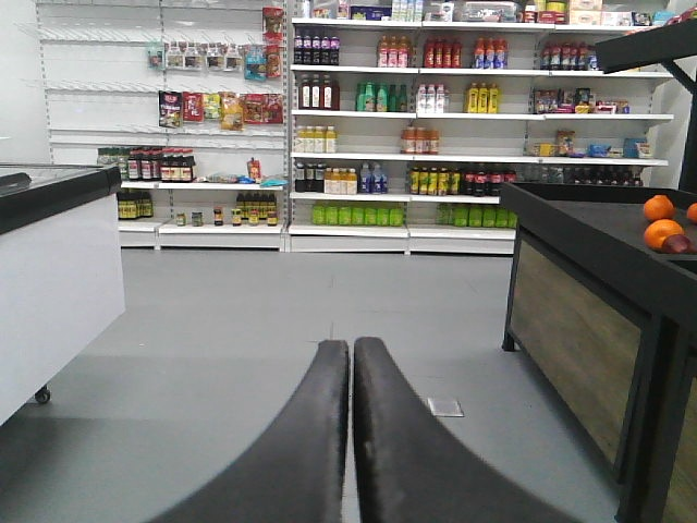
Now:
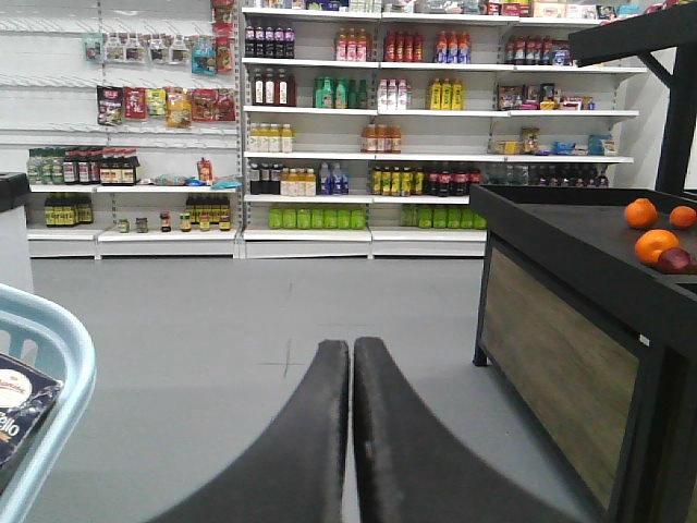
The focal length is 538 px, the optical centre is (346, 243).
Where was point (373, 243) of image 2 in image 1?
[409, 240]
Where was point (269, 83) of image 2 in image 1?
[315, 88]
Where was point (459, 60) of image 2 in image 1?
[495, 66]
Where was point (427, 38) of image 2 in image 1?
[465, 45]
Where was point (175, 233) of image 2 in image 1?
[227, 227]
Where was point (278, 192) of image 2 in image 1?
[321, 190]
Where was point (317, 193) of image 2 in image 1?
[358, 191]
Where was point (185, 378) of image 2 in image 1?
[241, 351]
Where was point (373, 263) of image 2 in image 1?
[409, 258]
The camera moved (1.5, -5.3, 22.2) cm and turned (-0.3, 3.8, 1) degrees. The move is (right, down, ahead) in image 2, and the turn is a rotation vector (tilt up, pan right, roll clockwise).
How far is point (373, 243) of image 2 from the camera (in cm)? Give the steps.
Match in image 1: (409, 240)
Lens distortion: small
Corrected for the turn = (409, 240) rotated by (0.3, -3.8, -1) degrees = (373, 236)
Parallax in y = 236 - 243 = -7 px, too small to triangulate
Depth by eye ~ 366.2 cm
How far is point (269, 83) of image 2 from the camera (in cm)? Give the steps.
Match in image 1: (315, 88)
Lens distortion: small
Corrected for the turn = (315, 88) rotated by (0.3, -3.8, -1) degrees = (276, 85)
Parallax in x = 276 - 269 = 7 px, too small to triangulate
Depth by eye ~ 347.1 cm
